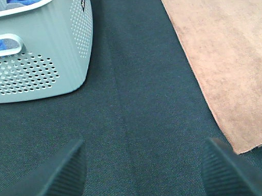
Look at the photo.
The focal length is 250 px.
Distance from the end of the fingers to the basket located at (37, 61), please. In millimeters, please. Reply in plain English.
Straight-line range from the fingertips to the basket located at (37, 61): 334 mm.
